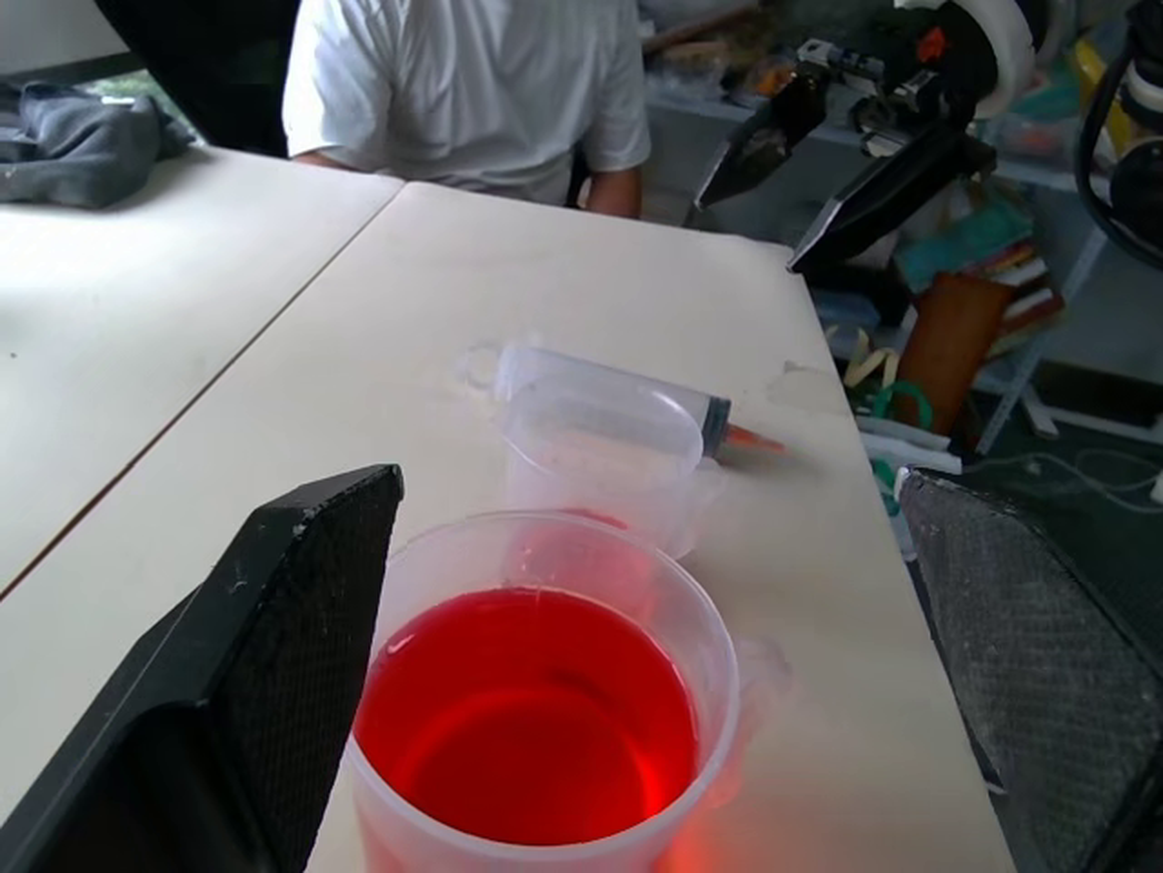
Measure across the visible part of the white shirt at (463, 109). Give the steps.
Physical span ≈ 50.8 cm
Edges: (282, 109), (646, 109)
Apparent span = 646 - 282 = 364 px
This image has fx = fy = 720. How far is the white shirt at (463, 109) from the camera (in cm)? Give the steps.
Depth = focal length · physical span / apparent span = 720 · 50.8 / 364 = 100.5 cm
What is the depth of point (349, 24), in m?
0.82
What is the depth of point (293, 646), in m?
0.07
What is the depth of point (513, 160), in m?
0.99
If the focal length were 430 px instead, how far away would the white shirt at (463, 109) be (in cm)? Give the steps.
Depth = focal length · physical span / apparent span = 430 · 50.8 / 364 = 60.0 cm
